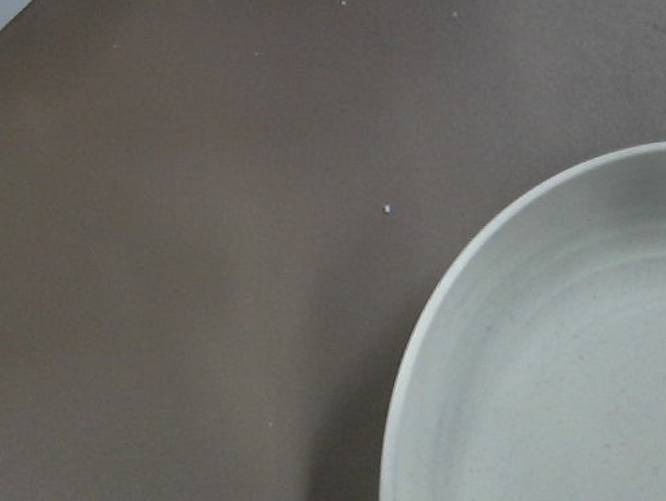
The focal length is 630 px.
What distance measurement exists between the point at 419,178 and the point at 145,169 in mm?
86

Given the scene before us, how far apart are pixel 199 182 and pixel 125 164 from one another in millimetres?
24

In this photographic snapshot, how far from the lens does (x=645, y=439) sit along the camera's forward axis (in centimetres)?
17.7

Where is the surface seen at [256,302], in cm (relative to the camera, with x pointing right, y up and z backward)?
(-2.3, -1.5, -18.5)

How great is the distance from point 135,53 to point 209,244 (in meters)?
0.072

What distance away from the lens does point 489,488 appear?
17.0 cm

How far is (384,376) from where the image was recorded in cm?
18.0

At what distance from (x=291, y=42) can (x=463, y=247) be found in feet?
0.295

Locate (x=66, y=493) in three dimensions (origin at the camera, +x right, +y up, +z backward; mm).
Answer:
(-71, -65, -166)

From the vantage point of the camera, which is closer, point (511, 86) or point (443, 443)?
point (443, 443)

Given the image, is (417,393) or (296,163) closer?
(417,393)

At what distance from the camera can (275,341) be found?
7.14 inches

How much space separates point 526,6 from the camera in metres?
0.221

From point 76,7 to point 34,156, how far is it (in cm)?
5.6

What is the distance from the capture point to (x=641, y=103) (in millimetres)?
212

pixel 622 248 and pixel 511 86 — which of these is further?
pixel 511 86

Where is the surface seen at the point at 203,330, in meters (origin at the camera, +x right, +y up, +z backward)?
(-0.038, -0.023, -0.181)

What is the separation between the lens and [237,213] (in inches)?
7.57

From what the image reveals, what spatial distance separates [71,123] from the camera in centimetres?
19.8

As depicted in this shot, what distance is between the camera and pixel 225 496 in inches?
6.63

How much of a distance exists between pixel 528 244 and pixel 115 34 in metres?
0.150
